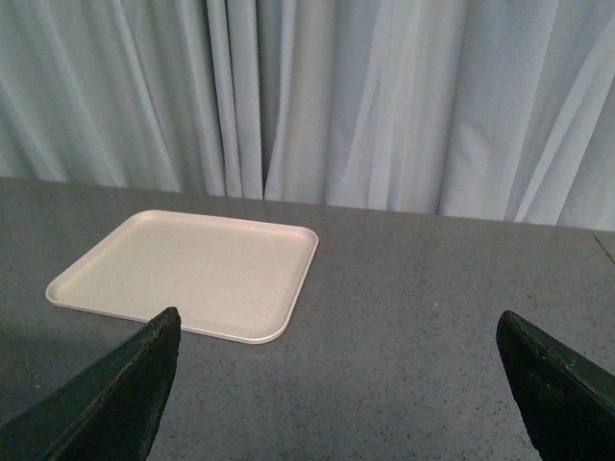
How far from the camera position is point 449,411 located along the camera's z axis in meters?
0.338

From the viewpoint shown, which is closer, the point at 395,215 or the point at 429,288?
the point at 429,288

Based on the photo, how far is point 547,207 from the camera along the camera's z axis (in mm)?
573

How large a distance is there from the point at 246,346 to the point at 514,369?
34.6 centimetres

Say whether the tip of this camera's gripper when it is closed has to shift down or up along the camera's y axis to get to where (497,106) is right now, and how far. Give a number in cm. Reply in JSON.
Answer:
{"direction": "up", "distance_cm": 19.4}

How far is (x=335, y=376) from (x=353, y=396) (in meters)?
0.026

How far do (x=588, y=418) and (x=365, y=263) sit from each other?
0.459m

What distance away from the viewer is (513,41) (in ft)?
1.504

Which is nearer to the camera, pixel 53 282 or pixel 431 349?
pixel 431 349

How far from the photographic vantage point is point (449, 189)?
0.594 meters

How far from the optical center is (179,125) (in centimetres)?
66.0

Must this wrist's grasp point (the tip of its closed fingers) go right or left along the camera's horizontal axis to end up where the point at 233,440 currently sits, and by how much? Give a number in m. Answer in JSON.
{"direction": "left", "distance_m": 0.070}

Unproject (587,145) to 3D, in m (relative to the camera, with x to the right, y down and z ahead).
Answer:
(0.380, -0.122, 0.515)

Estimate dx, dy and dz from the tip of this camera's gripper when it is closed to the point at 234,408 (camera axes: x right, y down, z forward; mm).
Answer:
(-74, 134, 244)

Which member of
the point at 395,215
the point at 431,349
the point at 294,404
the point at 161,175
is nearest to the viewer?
the point at 294,404

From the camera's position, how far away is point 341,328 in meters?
0.424

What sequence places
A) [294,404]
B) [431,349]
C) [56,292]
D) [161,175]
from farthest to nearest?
[161,175]
[56,292]
[431,349]
[294,404]

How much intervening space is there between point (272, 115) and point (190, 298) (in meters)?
0.309

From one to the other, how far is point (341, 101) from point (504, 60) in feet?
0.704

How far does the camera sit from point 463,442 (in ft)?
1.033

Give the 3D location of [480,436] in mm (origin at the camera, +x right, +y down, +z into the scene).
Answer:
(145, 169, 319)

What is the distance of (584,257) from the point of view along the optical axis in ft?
1.752

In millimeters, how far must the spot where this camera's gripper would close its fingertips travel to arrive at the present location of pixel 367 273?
415

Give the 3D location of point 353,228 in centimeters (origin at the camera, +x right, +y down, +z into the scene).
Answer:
(7.2, -1.1, 61.4)

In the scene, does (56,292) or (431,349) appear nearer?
(431,349)

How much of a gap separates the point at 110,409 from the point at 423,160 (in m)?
0.591

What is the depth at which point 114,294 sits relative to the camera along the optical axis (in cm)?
47.9
